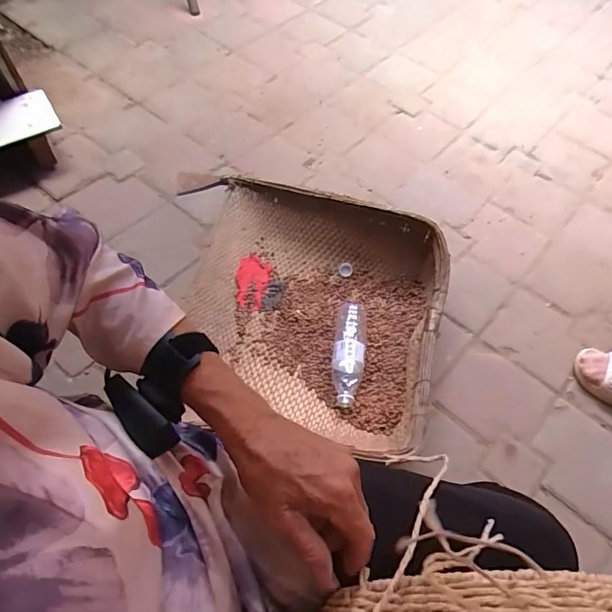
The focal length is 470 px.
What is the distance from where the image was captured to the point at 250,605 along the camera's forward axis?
0.350 meters

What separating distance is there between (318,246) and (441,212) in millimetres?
386

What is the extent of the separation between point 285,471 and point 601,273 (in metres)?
1.193

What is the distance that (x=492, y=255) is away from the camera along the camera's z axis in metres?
1.229

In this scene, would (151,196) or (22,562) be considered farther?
(151,196)

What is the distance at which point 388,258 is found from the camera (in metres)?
1.112

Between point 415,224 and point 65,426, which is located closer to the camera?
point 65,426

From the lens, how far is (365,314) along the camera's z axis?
1.064 metres

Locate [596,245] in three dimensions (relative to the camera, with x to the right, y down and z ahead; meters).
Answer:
(0.786, -0.165, 1.269)

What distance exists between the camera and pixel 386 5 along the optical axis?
6.378ft

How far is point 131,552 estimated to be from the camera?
0.238 m

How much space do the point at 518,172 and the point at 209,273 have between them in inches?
38.01

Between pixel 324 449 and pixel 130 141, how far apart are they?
4.558 ft

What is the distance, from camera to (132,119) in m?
1.471

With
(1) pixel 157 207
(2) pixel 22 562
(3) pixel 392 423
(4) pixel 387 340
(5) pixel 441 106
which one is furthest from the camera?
(5) pixel 441 106

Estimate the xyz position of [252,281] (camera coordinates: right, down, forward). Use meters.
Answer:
(-0.125, -0.056, 1.096)

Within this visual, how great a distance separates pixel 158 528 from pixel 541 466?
2.810 feet

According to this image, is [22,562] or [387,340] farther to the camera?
[387,340]

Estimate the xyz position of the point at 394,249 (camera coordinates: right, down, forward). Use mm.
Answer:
(207, -133, 1100)

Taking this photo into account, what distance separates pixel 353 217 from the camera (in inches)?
43.13

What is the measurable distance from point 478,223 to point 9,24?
1.886m

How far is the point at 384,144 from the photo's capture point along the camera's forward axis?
1450 mm

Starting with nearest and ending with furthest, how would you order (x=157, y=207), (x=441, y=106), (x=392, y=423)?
(x=392, y=423) → (x=157, y=207) → (x=441, y=106)
